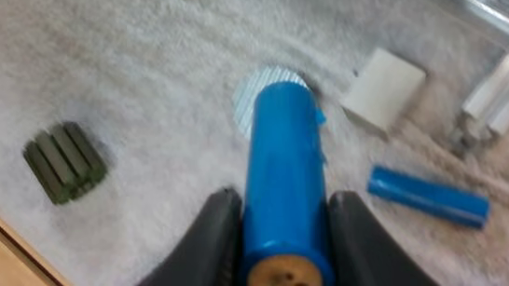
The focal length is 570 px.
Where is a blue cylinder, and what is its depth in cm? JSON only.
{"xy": [282, 183], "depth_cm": 10.6}
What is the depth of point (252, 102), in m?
0.343
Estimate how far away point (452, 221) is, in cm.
31.4
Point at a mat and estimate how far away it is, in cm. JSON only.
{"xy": [134, 44], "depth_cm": 40.8}
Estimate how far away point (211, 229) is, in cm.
9.1
